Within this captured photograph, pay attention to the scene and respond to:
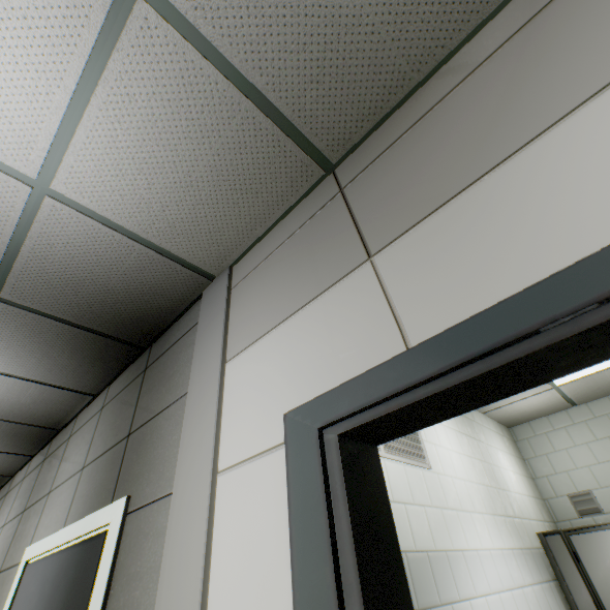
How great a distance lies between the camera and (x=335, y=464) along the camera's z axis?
3.07 feet

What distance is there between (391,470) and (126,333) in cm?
213

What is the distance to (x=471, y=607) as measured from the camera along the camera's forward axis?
2109mm

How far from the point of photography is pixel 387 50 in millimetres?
1289

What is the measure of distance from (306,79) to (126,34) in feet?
2.20

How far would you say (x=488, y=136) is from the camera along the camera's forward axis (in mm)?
1032

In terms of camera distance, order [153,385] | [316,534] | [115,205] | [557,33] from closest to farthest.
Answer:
[316,534], [557,33], [115,205], [153,385]

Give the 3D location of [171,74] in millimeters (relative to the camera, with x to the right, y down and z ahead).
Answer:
(-524, -902, 1285)

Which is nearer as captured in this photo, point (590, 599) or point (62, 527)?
point (62, 527)

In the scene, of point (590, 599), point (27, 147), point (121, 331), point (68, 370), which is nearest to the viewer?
point (27, 147)

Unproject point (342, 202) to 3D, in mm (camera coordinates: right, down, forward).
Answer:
(170, -462, 1481)

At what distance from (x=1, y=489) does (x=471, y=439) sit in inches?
263

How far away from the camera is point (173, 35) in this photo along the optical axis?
1.20m

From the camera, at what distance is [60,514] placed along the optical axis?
8.22 ft

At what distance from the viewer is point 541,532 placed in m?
3.37

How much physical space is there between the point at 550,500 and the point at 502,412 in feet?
4.09

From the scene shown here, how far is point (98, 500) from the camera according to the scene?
2.08 metres

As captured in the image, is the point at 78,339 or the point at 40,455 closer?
the point at 78,339

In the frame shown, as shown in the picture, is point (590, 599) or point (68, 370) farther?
point (590, 599)

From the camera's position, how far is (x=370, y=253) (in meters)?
1.20

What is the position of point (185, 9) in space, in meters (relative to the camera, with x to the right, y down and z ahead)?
(-0.42, -1.03, 1.15)

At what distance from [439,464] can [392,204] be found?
2.47 metres

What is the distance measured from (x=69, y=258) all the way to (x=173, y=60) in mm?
1270
